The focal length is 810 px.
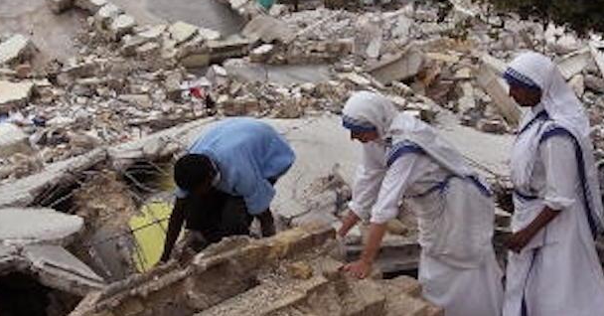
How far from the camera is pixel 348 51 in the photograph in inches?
412

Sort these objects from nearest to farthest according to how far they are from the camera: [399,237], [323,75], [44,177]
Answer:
[399,237]
[44,177]
[323,75]

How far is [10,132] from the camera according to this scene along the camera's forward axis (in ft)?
24.1

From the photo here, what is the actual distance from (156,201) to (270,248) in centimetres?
253

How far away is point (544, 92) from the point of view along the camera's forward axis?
12.6 feet

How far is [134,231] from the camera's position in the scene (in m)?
5.46

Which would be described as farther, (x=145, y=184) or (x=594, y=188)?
(x=145, y=184)

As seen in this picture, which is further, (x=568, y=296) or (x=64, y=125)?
(x=64, y=125)

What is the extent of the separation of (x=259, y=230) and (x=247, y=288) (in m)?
1.76

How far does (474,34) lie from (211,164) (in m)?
8.72

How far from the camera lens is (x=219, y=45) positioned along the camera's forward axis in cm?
1010

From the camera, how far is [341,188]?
5983 millimetres

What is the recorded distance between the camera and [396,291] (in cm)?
355

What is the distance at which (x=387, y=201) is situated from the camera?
12.6 ft

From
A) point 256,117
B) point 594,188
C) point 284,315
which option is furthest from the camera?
point 256,117

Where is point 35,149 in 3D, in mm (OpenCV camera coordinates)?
(-2439, -78, 7324)

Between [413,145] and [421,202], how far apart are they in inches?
15.0

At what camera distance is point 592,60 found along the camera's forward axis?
10802 mm

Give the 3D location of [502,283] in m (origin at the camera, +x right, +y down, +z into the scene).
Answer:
(1.13, 0.71, 4.60)

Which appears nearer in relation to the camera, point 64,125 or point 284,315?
point 284,315

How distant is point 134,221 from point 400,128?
2423 mm

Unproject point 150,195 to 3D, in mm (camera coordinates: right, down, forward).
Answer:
(-1128, 276, 5987)

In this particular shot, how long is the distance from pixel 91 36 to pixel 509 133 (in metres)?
5.72
